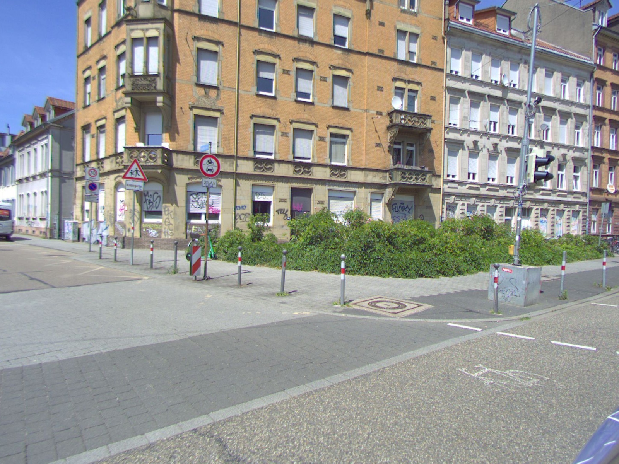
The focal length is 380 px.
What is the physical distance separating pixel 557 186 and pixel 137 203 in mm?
30074

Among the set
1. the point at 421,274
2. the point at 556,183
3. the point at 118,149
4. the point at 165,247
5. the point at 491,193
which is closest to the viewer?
the point at 421,274

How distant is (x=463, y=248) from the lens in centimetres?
1357

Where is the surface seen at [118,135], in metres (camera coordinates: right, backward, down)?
(-10.42, -21.01, -5.05)

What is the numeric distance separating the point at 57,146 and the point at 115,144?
38.1 ft

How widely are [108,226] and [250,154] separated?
8878mm

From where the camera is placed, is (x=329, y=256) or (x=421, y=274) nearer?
(x=421, y=274)

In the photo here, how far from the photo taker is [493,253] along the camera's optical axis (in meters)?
14.5

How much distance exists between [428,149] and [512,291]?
61.7ft

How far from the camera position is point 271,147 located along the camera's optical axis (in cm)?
2150

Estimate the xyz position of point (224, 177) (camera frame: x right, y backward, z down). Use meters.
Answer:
(-4.50, -20.29, -2.78)

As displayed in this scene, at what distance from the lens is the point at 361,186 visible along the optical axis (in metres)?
23.5

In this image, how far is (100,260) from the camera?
14461 mm

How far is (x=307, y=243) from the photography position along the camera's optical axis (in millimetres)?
13482

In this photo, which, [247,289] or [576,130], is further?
[576,130]

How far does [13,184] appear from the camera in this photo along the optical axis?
3702 centimetres

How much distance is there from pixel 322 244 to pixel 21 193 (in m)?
34.9

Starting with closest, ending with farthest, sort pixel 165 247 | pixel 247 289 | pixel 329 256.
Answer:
pixel 247 289 < pixel 329 256 < pixel 165 247

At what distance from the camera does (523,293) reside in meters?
7.66

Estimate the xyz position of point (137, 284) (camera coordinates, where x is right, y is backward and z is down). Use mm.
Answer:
(-4098, -9194, 1190)

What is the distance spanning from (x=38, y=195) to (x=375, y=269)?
3129cm

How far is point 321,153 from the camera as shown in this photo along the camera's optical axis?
2243cm

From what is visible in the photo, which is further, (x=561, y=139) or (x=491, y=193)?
(x=561, y=139)
